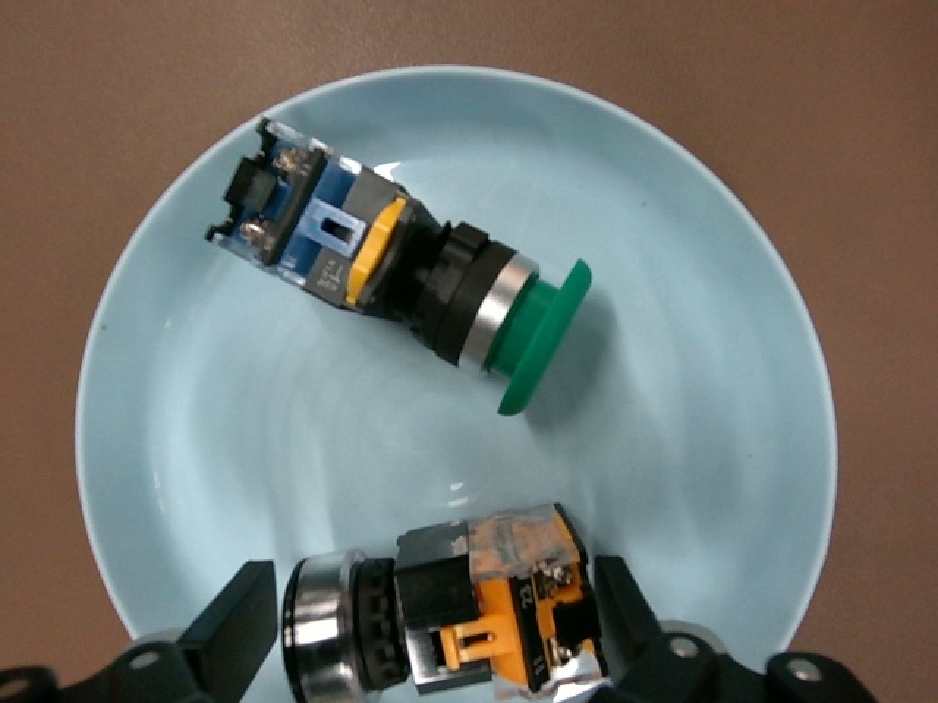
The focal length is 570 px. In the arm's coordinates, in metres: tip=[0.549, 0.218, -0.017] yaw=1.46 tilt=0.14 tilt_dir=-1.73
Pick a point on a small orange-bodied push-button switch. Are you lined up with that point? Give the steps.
Small orange-bodied push-button switch: pixel (455, 615)
Spot straight below the gripper: (438, 572)
Offset right in the picture ≈ 0.013 m
Offset up in the picture ≈ 0.011 m (measured parallel to the ground, though from here the point appears below the landing spot)
Picture right, in the arm's axes = (cos(yaw), sin(yaw)) = (cos(1.46), sin(1.46)) = (0.111, 0.994)
Picture up, in the arm's axes = (-sin(yaw), cos(yaw)) = (-0.994, 0.111)
Move = offset right × picture right + offset up × picture up = 0.013 × (0.111, 0.994) + 0.011 × (-0.994, 0.111) = (-0.009, 0.014) m
Target = tip + move = (0.549, 0.218) + (-0.009, 0.014) = (0.540, 0.232) m
Distance to move = √((-0.009)² + 0.014²) = 0.017 m
Lined up (within 0.02 m)? 0.017 < 0.02, so yes
